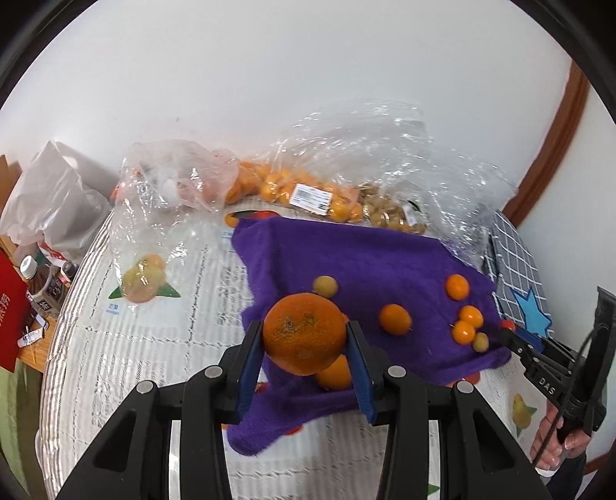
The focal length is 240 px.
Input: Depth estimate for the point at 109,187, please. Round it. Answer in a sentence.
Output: By my estimate, the point at 109,187 is 36 cm from the camera.
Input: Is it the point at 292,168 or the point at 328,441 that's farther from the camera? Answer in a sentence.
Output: Of the pair the point at 292,168 and the point at 328,441, the one farther out is the point at 292,168.
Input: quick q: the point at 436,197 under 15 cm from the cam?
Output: no
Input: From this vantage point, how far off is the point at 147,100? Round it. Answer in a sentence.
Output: The point at 147,100 appears at a camera distance of 26 cm.
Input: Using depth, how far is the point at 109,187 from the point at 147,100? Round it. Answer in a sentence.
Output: A straight line from the point at 109,187 to the point at 147,100 would be 22 cm long.
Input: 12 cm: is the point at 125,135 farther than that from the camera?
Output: yes
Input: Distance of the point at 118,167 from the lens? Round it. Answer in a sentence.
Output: The point at 118,167 appears at a camera distance of 34 cm.
